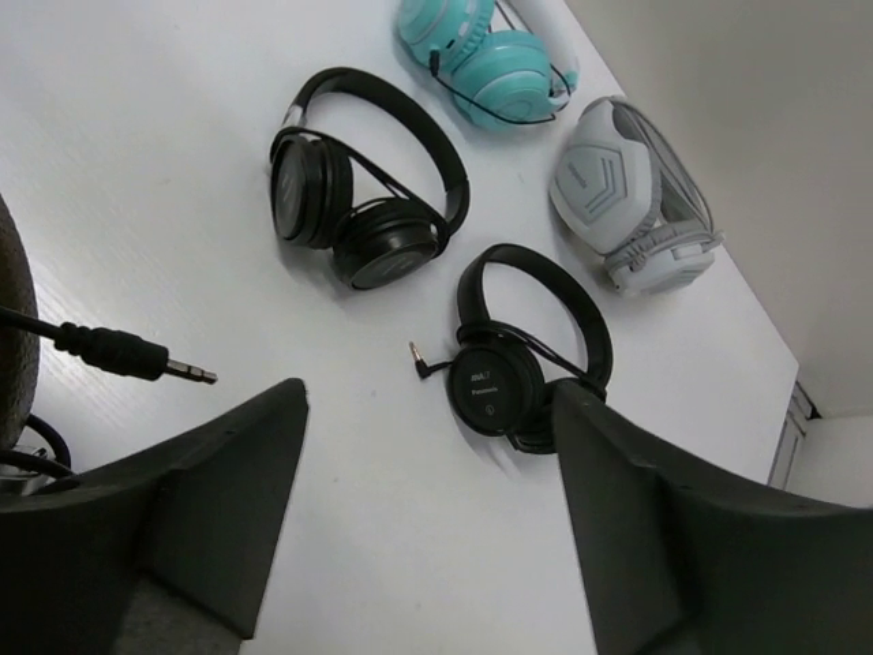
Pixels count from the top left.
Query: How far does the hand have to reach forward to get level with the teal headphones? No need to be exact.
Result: roughly 0.34 m
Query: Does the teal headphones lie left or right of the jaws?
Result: right
